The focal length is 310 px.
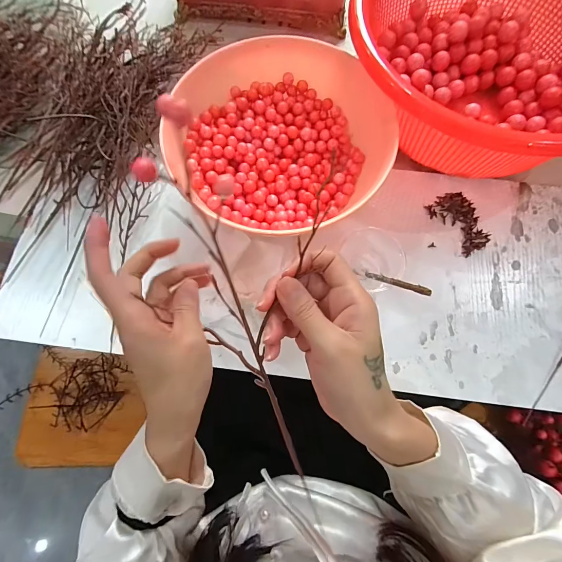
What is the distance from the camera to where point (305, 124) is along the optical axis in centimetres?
40.0

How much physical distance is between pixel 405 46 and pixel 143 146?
368 mm

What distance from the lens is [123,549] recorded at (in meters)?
0.22

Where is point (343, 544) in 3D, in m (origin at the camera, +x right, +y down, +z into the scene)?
(0.059, 0.247, 0.294)

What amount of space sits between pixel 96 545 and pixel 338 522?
20.9cm

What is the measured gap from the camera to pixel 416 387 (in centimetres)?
33.4

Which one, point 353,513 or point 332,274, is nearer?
point 332,274

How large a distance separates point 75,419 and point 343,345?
60.3 centimetres

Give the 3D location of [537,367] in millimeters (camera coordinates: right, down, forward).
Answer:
(276, 93, 336)

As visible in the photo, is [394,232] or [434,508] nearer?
[434,508]

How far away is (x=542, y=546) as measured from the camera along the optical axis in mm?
217

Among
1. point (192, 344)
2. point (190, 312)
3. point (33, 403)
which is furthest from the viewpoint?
point (33, 403)

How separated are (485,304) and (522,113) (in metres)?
0.27

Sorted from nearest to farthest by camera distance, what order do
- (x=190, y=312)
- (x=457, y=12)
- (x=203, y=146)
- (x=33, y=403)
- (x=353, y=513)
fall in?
(x=190, y=312)
(x=353, y=513)
(x=203, y=146)
(x=457, y=12)
(x=33, y=403)

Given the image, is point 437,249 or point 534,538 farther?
point 437,249

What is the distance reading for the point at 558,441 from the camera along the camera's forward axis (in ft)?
1.64

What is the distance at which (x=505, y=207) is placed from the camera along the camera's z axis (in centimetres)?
39.0

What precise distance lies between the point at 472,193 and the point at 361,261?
0.17 metres

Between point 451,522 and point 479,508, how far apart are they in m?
0.02

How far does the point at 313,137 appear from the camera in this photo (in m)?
0.39

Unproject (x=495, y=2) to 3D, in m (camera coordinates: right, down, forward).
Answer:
(0.295, -0.382, 0.429)

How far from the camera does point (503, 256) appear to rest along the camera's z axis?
373 mm

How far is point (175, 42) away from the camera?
0.44 metres
